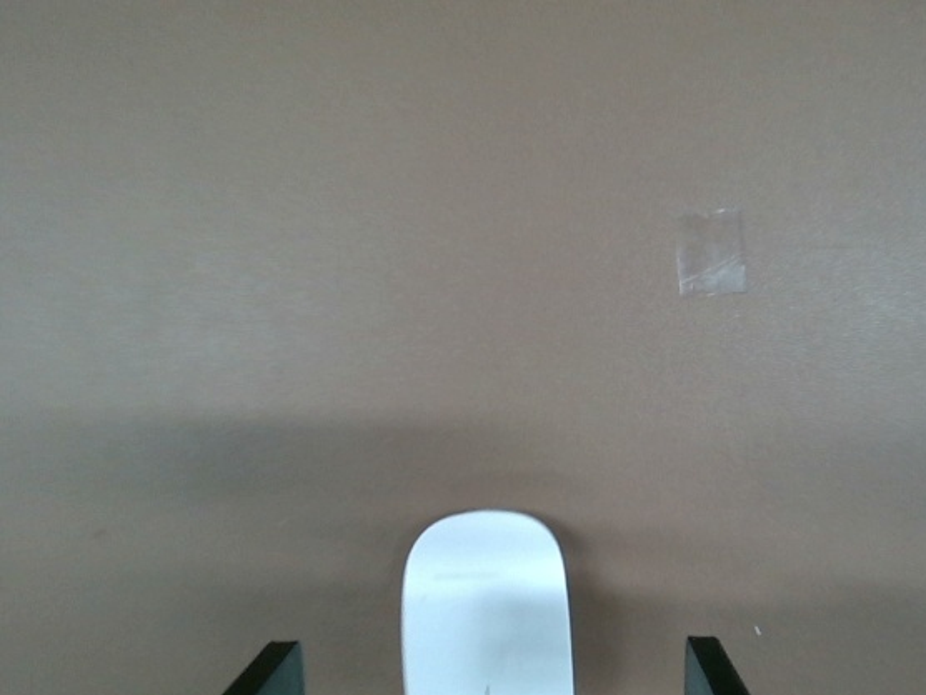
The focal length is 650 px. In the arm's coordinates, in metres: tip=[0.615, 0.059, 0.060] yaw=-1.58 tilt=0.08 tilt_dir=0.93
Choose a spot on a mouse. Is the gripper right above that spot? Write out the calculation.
Mouse: at (490, 642)
Where the gripper would land: (519, 583)
Offset right in the picture ≈ -0.010 m
Offset up in the picture ≈ -0.020 m
Picture right, in the arm's axes = (cos(yaw), sin(yaw)) = (cos(-1.58), sin(-1.58)) = (-0.009, -1.000)
Picture up, in the arm's axes = (-sin(yaw), cos(yaw)) = (1.000, -0.009)
Move = offset right × picture right + offset up × picture up = -0.010 × (-0.009, -1.000) + (-0.020) × (1.000, -0.009) = (-0.020, 0.010) m
Goal = tip + move = (0.615, 0.059) + (-0.020, 0.010) = (0.595, 0.069) m
Distance to move = √((-0.020)² + 0.010²) = 0.022 m
Lined up (within 0.02 m)? 0.022 ≥ 0.02, so no
